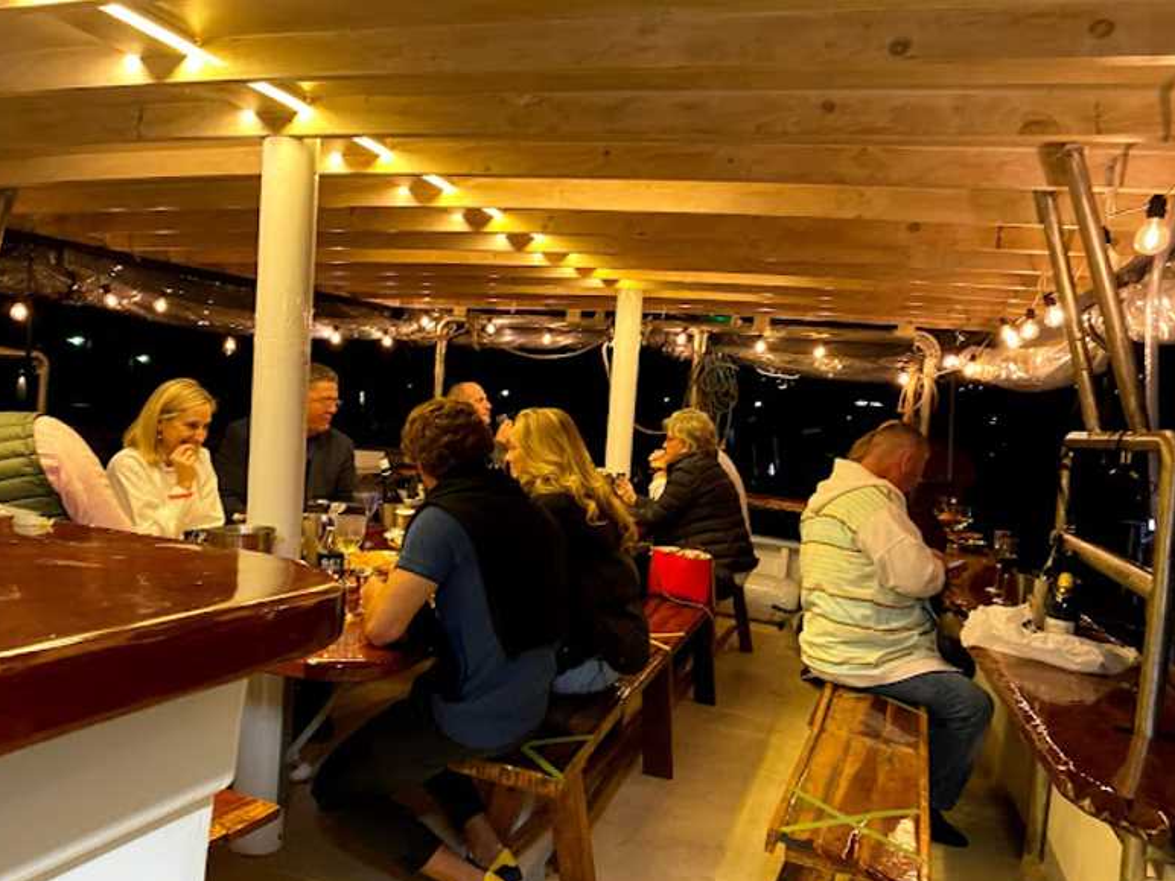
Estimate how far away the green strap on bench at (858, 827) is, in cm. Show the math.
Endpoints: (781, 826), (915, 850)
True size ≈ 33.2 cm
Size in pixels = √((915 - 781)² + (850 - 826)²) = 136 px
Focal length ≈ 940 px
Depth = focal length · true size / size in pixels = 940 · 33.2 / 136 = 229.5 cm
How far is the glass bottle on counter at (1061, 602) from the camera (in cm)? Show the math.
Endpoints: (1065, 571), (1061, 632)
True size ≈ 18.5 cm
Size in pixels = √((1065 - 1061)² + (632 - 571)²) = 61 px
Depth = focal length · true size / size in pixels = 940 · 18.5 / 61 = 285.1 cm
